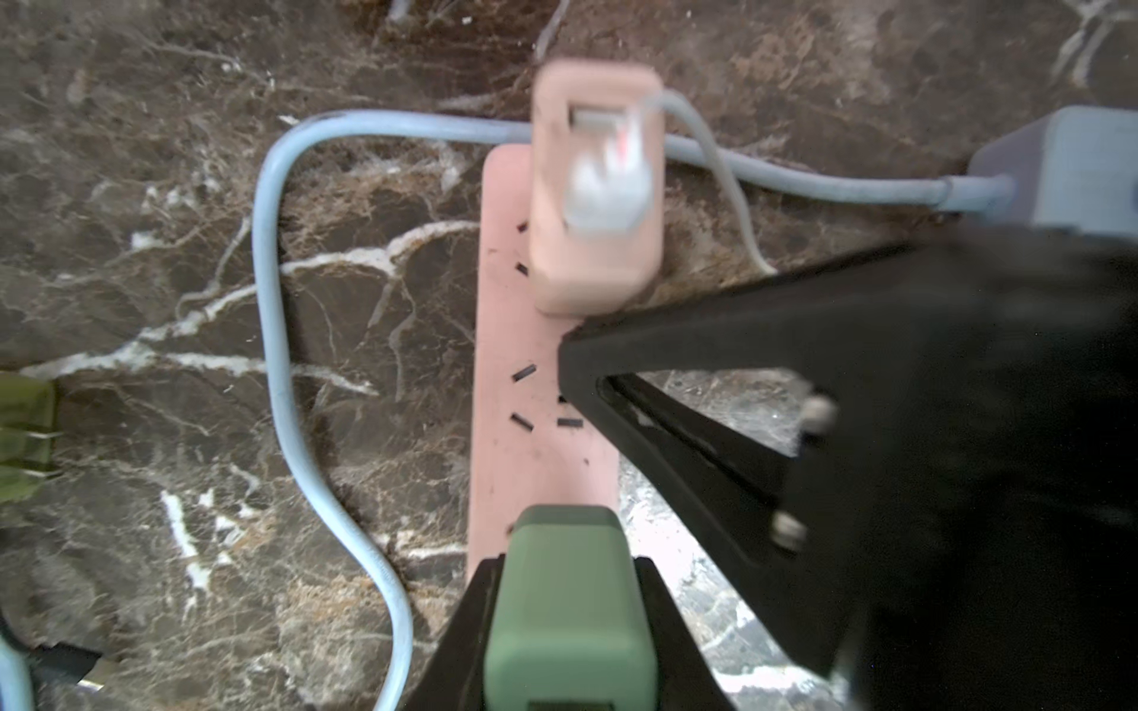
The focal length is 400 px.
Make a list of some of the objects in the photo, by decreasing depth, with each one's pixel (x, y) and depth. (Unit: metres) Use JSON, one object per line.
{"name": "light blue cable", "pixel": [961, 194], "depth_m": 0.133}
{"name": "pink power strip", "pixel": [530, 446], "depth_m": 0.126}
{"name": "white plug", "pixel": [615, 197], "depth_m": 0.075}
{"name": "green plastic object", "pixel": [570, 628], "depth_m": 0.059}

